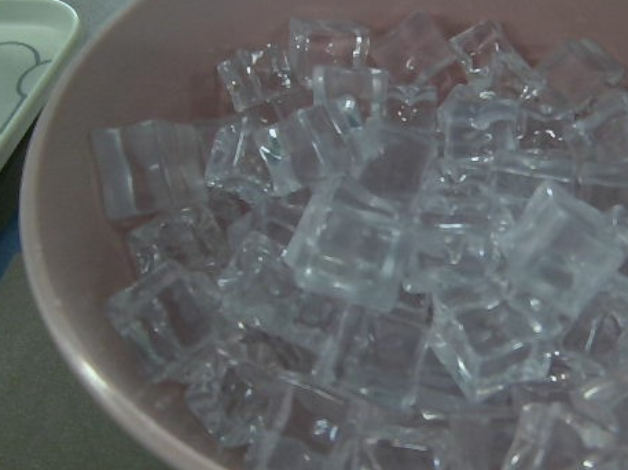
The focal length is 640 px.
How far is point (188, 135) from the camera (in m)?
0.19
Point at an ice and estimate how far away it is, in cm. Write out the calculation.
Position in the image: (150, 166)
Endpoints: (100, 175), (203, 157)
Size in the image = √((203 - 100)² + (175 - 157)²) = 105 px
Real size ≈ 3.0 cm
Depth = focal length · real size / size in the image = 640 · 3.0 / 105 = 18.3 cm
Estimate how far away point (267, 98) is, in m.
0.21
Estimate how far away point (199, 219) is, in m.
0.18
